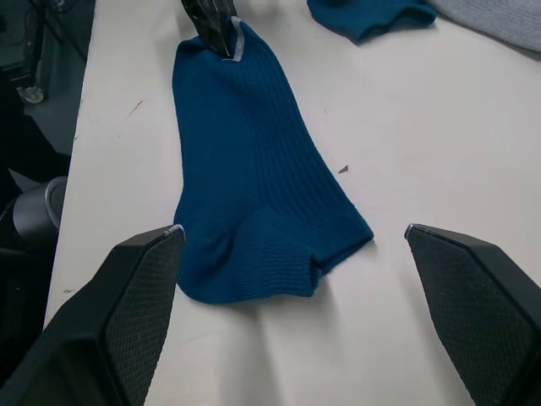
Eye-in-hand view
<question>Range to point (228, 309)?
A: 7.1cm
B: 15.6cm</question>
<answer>B</answer>
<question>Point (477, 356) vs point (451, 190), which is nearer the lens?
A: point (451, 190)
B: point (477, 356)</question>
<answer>B</answer>
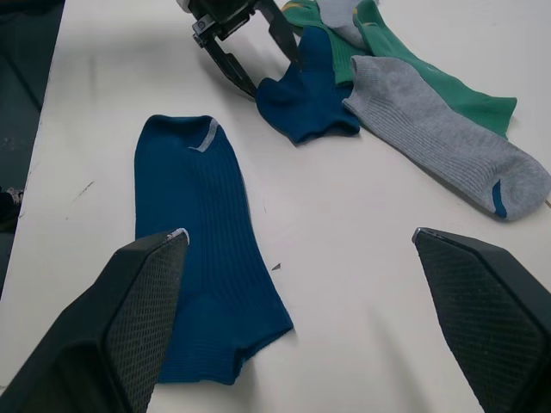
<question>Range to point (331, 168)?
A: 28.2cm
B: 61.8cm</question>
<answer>A</answer>
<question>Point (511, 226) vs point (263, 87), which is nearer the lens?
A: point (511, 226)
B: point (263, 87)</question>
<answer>A</answer>
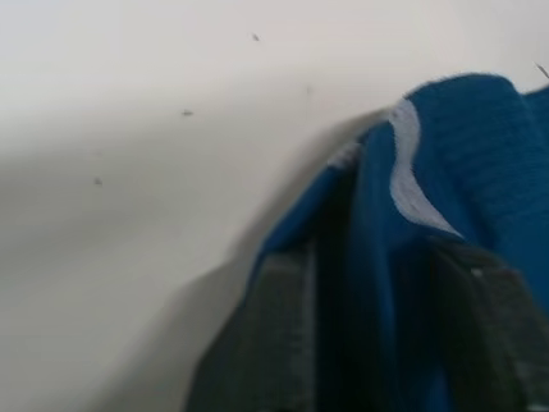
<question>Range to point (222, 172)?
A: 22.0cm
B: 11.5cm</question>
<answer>B</answer>
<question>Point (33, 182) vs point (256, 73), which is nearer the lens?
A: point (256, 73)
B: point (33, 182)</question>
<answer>B</answer>
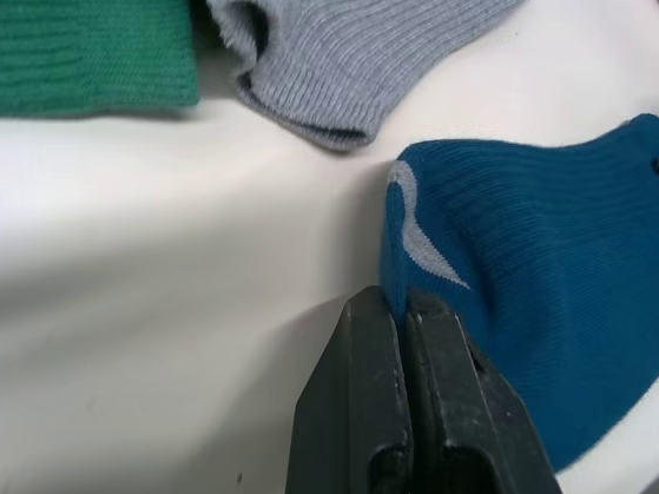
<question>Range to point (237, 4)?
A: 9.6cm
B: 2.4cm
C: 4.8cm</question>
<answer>A</answer>
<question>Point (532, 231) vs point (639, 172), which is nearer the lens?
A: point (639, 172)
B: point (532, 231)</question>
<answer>B</answer>
